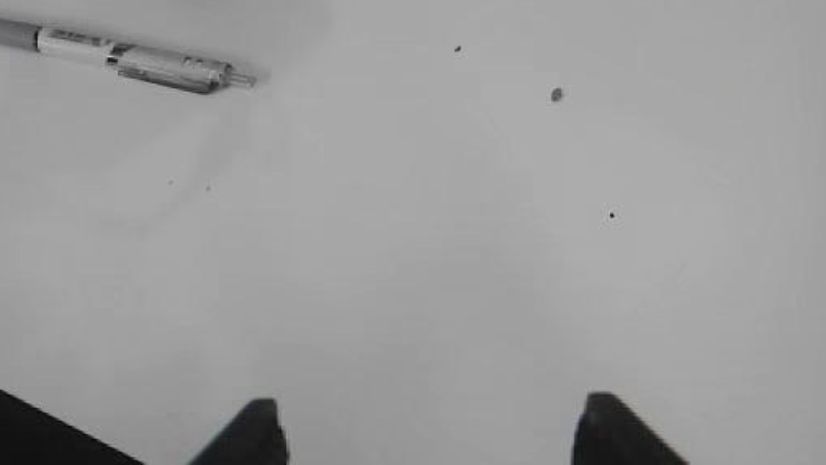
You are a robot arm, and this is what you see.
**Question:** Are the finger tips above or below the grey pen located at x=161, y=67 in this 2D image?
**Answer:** below

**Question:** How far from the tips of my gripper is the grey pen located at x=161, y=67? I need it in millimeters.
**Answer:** 291 mm

